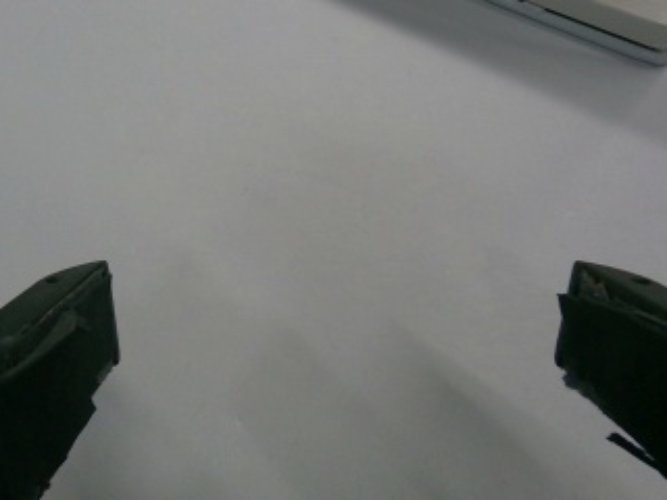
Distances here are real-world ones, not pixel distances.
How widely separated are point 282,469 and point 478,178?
117mm

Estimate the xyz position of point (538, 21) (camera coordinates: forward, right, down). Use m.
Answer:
(0.214, 0.093, -0.104)

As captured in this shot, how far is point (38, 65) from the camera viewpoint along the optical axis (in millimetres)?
191

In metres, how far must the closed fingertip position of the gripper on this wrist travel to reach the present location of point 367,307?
0.031

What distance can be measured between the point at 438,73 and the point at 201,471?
174 millimetres

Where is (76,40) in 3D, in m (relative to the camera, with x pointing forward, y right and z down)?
(0.201, -0.120, -0.098)

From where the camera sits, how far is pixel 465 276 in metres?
0.146

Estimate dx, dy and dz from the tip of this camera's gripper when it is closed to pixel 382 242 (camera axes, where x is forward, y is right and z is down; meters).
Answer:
(0.039, 0.017, -0.009)

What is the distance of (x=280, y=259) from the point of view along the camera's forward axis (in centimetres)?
14.7

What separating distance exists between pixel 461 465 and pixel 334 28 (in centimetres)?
18.6

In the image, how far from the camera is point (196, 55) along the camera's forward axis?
0.199 metres

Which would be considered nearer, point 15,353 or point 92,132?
point 15,353

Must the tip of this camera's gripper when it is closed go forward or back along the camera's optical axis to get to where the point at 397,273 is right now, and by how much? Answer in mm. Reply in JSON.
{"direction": "forward", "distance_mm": 33}

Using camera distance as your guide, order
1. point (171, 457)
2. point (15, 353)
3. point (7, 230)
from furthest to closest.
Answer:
1. point (7, 230)
2. point (171, 457)
3. point (15, 353)

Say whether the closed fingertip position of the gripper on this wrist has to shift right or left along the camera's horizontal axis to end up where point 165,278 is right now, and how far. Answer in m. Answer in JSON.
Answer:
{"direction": "left", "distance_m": 0.053}

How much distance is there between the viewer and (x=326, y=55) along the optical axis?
7.88 inches

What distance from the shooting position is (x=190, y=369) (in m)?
0.127

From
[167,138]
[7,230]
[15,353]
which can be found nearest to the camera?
[15,353]

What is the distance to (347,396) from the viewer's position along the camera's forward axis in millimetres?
125

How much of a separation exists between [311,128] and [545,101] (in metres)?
0.094

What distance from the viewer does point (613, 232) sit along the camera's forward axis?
156 millimetres

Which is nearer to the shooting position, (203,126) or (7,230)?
(7,230)

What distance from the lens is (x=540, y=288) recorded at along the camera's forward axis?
5.70 inches

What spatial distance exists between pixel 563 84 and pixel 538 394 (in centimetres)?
13.2

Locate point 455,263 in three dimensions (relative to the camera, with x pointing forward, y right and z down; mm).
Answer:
(148, 38, 4)

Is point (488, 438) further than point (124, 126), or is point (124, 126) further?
point (124, 126)

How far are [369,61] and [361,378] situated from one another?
13.8 centimetres
